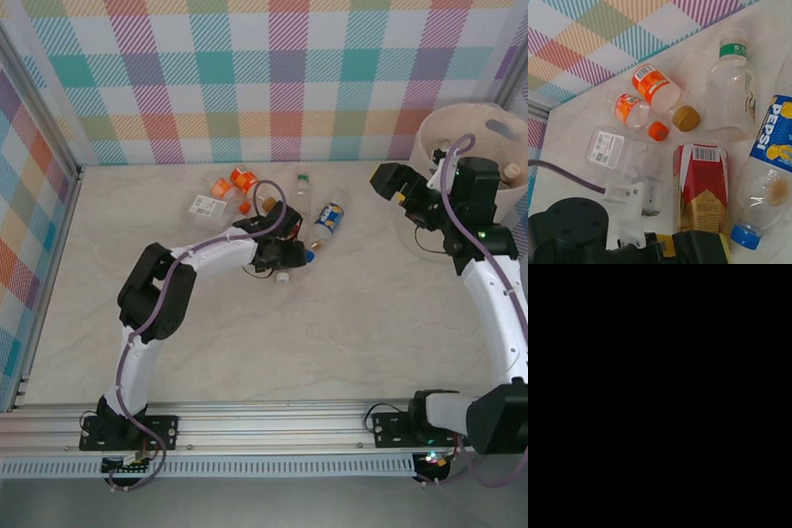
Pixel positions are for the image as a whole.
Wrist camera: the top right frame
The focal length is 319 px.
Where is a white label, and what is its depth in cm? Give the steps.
Pixel: (610, 149)
Opposite edges: (601, 164), (612, 134)
Size in pixels = sqrt((612 - 601)^2 + (164 - 134)^2) = 32 px
Physical size: about 5.9 cm
Depth = focal length * physical size / size in pixels = 319 * 5.9 / 32 = 58.8 cm
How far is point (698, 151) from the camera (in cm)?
41.0
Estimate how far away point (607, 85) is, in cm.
77.3
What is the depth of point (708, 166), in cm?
39.9
